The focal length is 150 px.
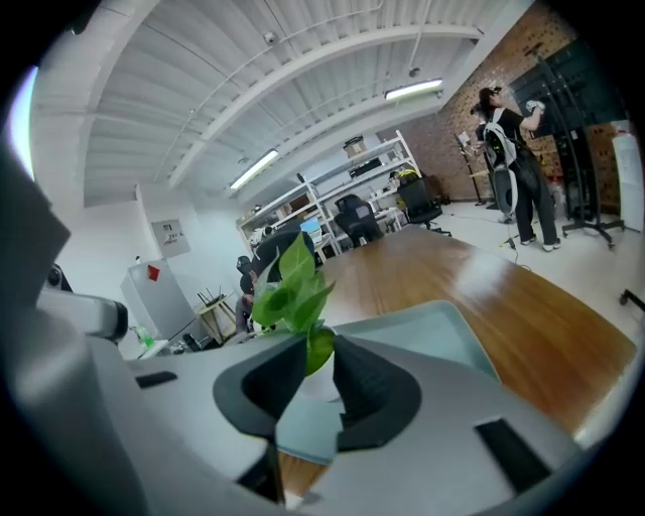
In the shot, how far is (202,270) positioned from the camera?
6.700 feet

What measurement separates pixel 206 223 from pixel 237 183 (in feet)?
3.153

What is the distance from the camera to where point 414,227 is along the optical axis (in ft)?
2.446

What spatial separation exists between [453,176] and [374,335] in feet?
16.698

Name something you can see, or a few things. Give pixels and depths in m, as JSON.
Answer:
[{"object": "white pot", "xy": [316, 381], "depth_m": 0.201}]

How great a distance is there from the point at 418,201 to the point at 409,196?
17.8 cm

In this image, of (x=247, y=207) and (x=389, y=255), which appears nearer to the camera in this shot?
(x=389, y=255)

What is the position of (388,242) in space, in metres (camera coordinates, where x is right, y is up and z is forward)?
(0.333, 0.060, 0.723)

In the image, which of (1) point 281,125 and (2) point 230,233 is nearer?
(1) point 281,125

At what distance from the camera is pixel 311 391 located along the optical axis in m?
0.185

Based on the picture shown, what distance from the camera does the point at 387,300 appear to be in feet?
1.083

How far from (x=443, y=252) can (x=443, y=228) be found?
268.5 centimetres

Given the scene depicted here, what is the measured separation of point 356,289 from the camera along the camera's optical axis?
44.8cm

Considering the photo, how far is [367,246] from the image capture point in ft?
2.738

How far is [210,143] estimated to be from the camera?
4.882ft

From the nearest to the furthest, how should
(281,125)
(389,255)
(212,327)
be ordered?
(389,255), (212,327), (281,125)

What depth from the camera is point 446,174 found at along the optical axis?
131.52 inches

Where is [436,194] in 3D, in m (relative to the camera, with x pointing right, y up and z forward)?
(3.946, 2.078, 4.282)
